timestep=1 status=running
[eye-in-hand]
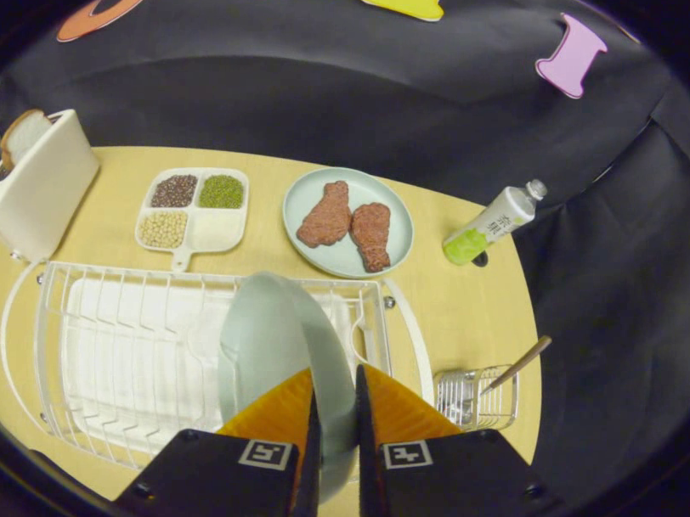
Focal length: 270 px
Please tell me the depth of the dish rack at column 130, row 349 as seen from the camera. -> approx. 23cm
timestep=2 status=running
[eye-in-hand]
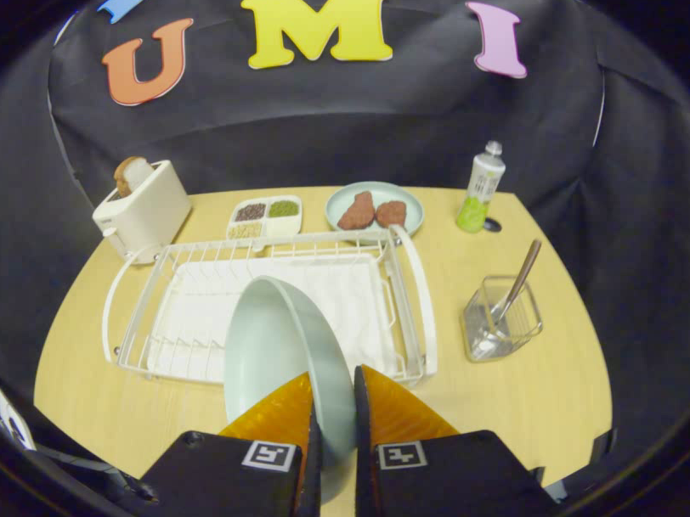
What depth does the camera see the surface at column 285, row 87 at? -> approx. 52cm
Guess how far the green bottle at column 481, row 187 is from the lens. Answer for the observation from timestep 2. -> approx. 45cm
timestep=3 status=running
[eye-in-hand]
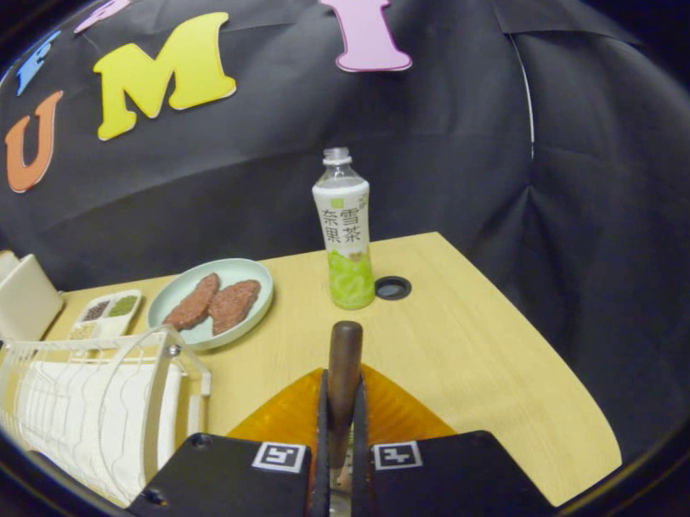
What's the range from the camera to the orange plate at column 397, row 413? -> approx. 9cm
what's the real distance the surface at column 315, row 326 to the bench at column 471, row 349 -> approx. 19cm
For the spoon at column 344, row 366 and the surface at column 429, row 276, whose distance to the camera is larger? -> the surface at column 429, row 276
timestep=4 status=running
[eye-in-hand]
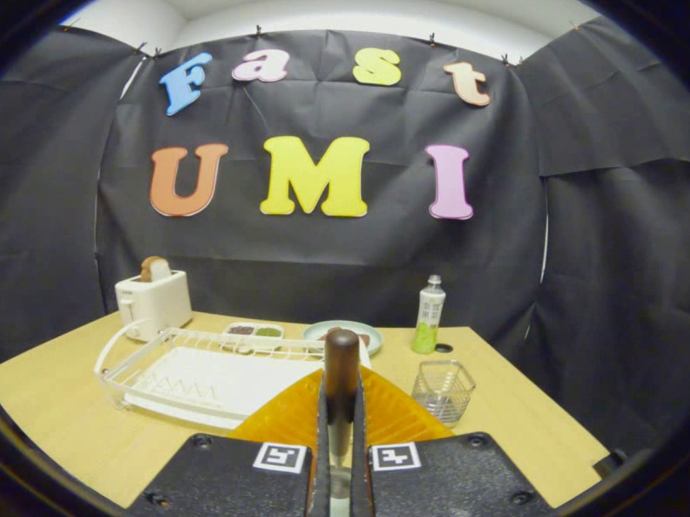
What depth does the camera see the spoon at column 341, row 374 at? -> approx. 9cm
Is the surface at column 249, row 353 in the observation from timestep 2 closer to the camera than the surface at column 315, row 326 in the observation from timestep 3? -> yes
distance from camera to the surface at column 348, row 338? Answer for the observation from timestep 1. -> approx. 33cm
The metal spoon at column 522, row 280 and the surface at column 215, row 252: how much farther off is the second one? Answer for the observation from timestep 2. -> approx. 19cm
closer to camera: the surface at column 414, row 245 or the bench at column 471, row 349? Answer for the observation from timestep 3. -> the bench at column 471, row 349
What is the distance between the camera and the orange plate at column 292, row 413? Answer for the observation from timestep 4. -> approx. 8cm
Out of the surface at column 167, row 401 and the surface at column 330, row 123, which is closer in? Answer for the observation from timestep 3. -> the surface at column 167, row 401
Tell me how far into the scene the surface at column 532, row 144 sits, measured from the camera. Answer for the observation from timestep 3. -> approx. 54cm
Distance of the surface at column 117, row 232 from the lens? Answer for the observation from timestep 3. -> approx. 47cm
